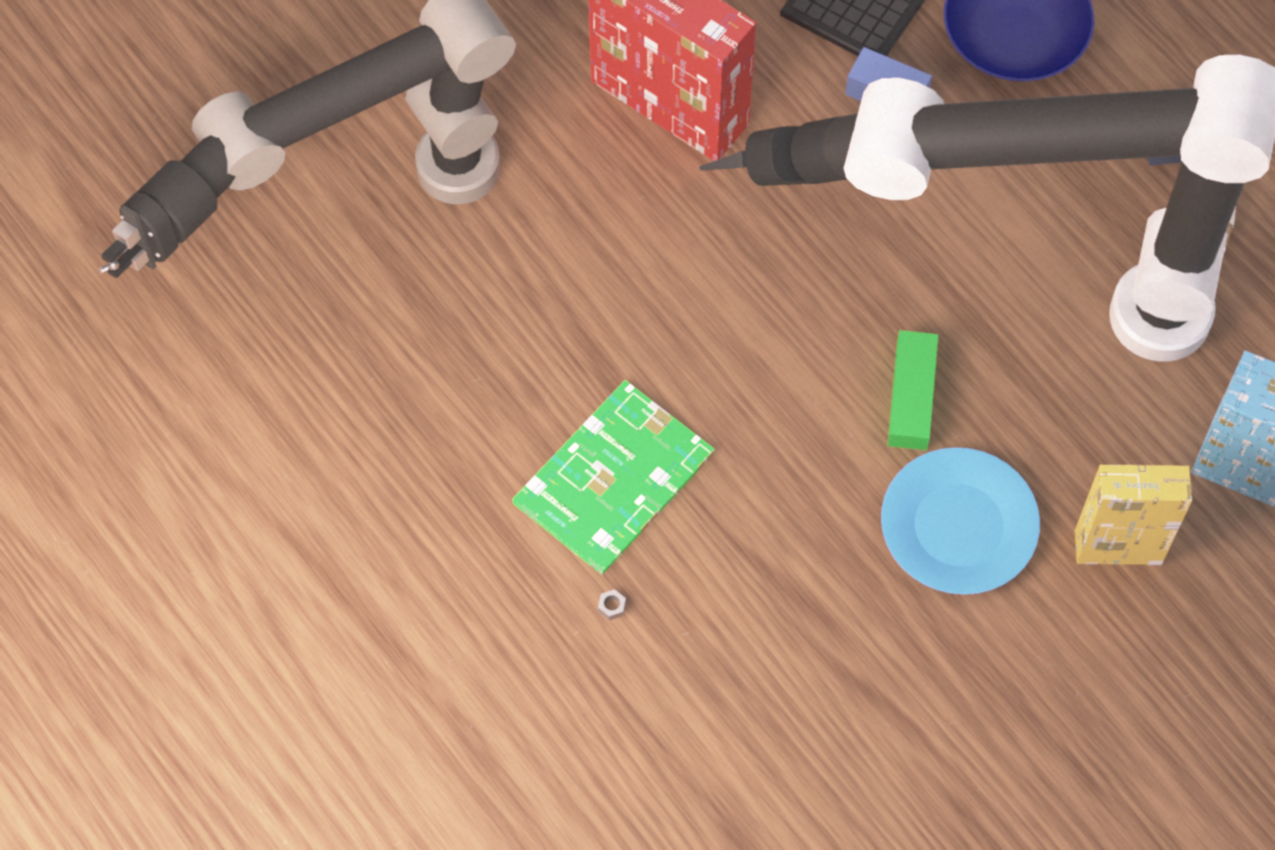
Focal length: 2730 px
[request] Tell me how far into the scene the box @ (677, 66) sits, measured from the camera. In cm, please.
[reply] About 290 centimeters.
[request] Tell me how far into the scene the nut @ (608, 597) sits, measured from the camera. In cm, please.
[reply] About 280 centimeters.
[request] Tell me how far into the scene the plate @ (960, 521) sits, measured from the camera. In cm, please.
[reply] About 284 centimeters.
[request] Tell me how far into the scene point (987, 119) sits, measured from the camera. In cm, please.
[reply] About 262 centimeters.
